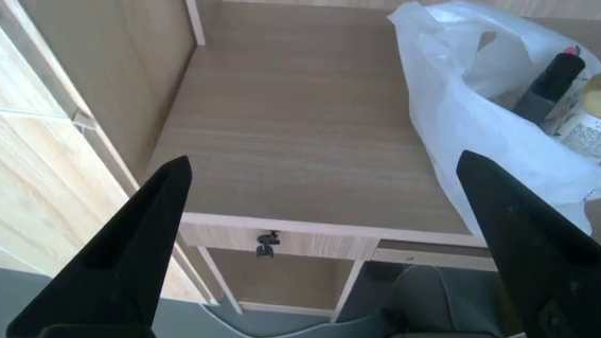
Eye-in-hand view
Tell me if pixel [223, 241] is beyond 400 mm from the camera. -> yes
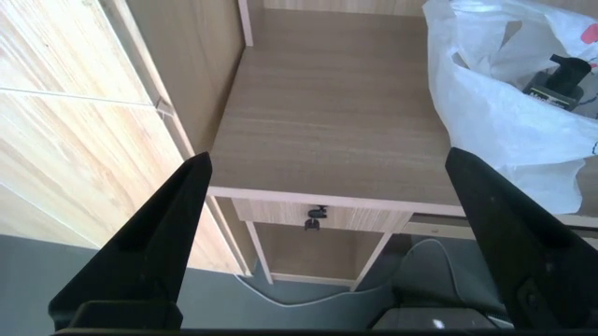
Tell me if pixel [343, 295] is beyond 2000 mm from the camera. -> no
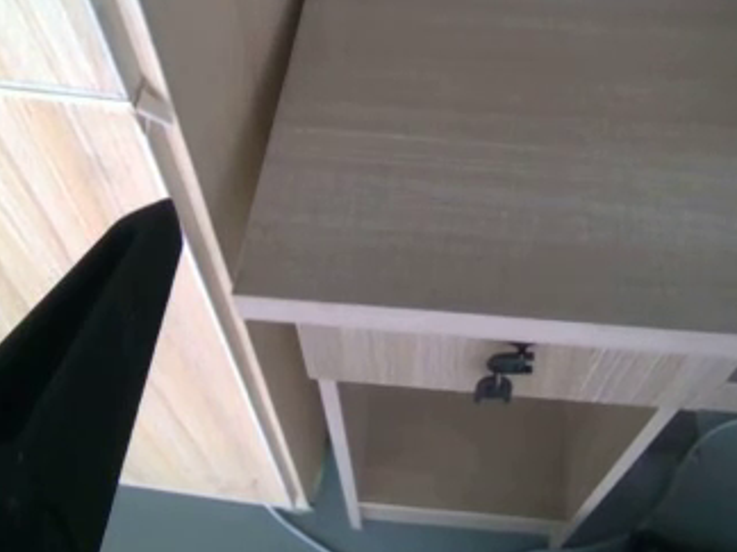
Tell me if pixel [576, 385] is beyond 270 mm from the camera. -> yes
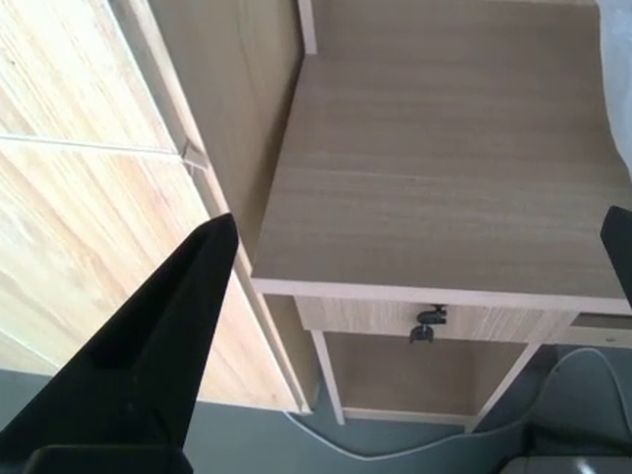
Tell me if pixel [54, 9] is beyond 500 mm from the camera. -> no
